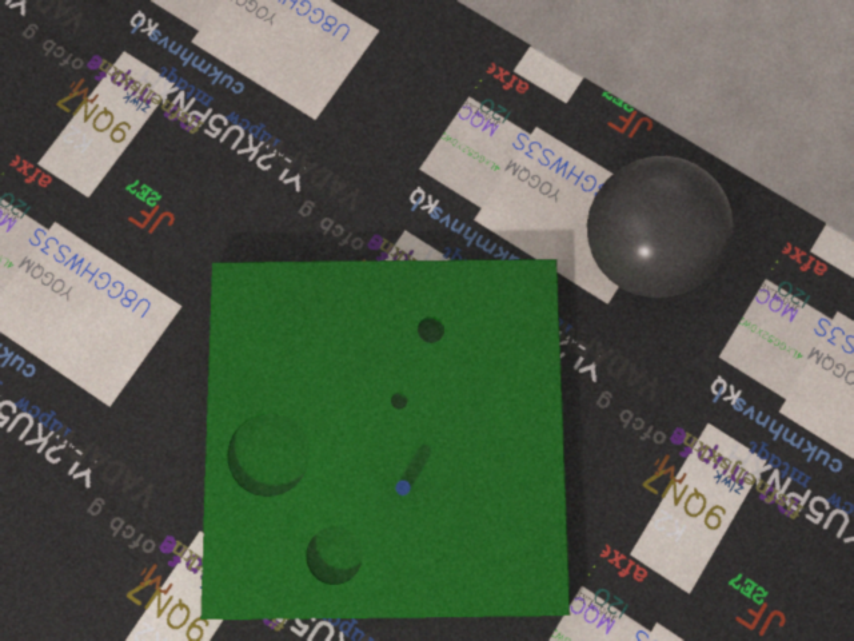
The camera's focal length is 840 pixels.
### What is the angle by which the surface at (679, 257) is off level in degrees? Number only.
39

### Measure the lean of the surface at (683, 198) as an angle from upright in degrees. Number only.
81

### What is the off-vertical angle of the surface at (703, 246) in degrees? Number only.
52

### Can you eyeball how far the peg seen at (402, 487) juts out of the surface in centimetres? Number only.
1.0

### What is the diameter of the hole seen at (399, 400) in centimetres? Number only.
0.7

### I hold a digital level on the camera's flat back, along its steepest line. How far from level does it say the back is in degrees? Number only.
10

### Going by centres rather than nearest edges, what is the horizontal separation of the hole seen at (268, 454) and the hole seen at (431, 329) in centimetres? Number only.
8.4

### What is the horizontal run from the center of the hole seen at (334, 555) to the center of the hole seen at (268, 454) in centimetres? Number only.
4.8

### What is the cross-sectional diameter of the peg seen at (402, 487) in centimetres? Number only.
0.6

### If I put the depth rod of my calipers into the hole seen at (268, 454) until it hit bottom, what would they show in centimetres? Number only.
0.3

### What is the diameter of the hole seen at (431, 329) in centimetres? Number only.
1.1

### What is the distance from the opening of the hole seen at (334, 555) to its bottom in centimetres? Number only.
0.4

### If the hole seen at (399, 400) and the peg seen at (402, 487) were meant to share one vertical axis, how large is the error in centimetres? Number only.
3.5

